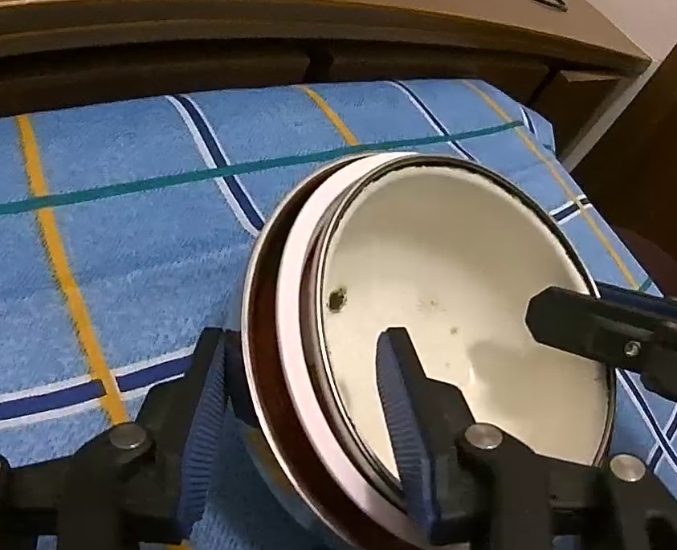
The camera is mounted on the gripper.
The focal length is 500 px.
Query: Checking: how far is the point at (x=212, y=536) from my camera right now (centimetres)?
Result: 13.3
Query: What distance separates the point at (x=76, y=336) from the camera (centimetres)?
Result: 14.5
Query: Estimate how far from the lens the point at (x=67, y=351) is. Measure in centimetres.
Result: 14.1
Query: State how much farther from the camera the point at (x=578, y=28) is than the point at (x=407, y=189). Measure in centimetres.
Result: 37.4
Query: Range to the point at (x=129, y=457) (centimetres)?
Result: 7.1
